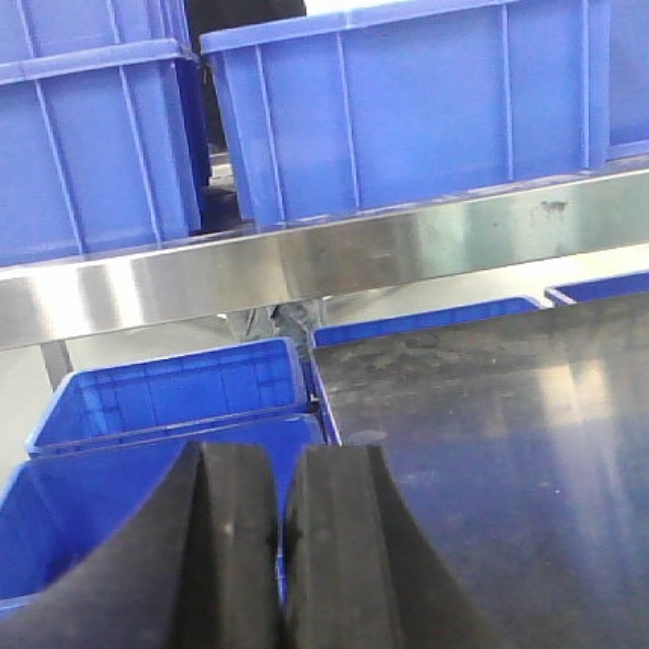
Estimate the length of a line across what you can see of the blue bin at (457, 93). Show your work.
Physical span: about 32.1 cm
Opposite edges: (226, 131), (607, 70)
Span in pixels = sqrt((607 - 226)^2 + (131 - 70)^2) = 386 px
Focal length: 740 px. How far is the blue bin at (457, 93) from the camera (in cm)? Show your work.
Depth = focal length * physical span / span in pixels = 740 * 32.1 / 386 = 61.5 cm
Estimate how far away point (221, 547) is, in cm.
9.6
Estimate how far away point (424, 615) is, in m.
0.079
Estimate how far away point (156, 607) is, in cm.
7.4
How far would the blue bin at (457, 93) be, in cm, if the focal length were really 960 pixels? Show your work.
Depth = focal length * physical span / span in pixels = 960 * 32.1 / 386 = 79.8 cm
